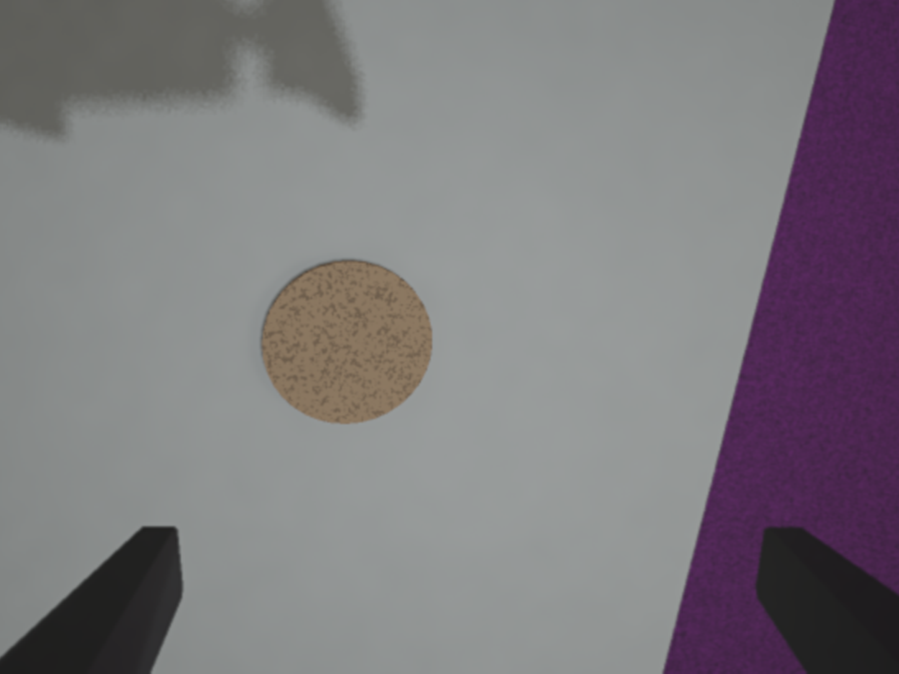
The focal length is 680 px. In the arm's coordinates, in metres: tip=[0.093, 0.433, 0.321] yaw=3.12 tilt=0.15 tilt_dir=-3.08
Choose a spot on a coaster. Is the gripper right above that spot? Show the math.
Coaster: pixel (347, 342)
Spot straight below the gripper: (354, 259)
Gap right in the picture ≈ -0.004 m
Gap up in the picture ≈ -0.045 m
Picture right, in the arm's axes = (cos(yaw), sin(yaw)) = (cos(3.12), sin(3.12)) = (-1.000, 0.022)
Picture up, in the arm's axes = (-sin(yaw), cos(yaw)) = (-0.022, -1.000)
Move = gap right · picture right + gap up · picture up = -0.004 · (-1.000, 0.022) + (-0.045) · (-0.022, -1.000) = (0.005, 0.045) m
Target = tip + move = (0.093, 0.433) + (0.005, 0.045) = (0.098, 0.478) m
Distance to move = √(0.005² + 0.045²) = 0.045 m
Lined up (within 0.02 m)? 0.045 ≥ 0.02, so no
